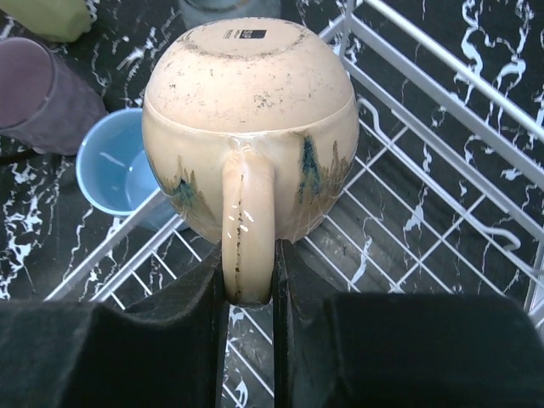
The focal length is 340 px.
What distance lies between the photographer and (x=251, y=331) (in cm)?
31.8

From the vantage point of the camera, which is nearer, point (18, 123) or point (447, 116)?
point (18, 123)

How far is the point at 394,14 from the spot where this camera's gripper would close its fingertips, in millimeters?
167

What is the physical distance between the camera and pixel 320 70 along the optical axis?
131 mm

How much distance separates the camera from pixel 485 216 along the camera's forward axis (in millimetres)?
311

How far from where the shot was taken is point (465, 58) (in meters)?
0.338

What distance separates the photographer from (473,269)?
0.304 meters

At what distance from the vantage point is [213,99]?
118 millimetres

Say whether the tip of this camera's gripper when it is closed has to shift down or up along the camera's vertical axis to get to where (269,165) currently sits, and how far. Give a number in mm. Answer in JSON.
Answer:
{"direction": "up", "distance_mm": 31}

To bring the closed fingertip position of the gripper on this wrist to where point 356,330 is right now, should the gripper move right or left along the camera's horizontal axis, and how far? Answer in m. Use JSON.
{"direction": "right", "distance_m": 0.016}

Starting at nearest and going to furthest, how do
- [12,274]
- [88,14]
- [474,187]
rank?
[474,187] → [12,274] → [88,14]

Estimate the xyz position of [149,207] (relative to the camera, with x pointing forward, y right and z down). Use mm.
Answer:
(242, -90, 0)

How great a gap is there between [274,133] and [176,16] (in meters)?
0.350

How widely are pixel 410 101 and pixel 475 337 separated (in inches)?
13.77

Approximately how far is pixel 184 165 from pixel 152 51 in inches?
12.57

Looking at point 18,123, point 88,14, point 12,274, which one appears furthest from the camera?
point 88,14

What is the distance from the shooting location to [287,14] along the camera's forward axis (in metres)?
0.370

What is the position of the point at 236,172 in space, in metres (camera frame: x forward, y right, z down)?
(0.111, -0.012, -0.011)

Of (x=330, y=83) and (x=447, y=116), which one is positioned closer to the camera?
(x=330, y=83)

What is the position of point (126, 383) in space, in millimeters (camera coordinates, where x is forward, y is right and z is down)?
(33, -15, 18)

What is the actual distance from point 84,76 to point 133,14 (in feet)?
0.308

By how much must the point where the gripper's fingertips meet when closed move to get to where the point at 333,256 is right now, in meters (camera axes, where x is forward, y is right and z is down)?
(0.172, 0.067, 0.030)

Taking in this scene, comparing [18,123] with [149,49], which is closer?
[18,123]

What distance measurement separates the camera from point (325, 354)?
3.7cm

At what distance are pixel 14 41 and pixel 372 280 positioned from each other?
15.47 inches

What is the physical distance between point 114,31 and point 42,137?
163 millimetres

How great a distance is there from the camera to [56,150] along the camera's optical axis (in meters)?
0.344
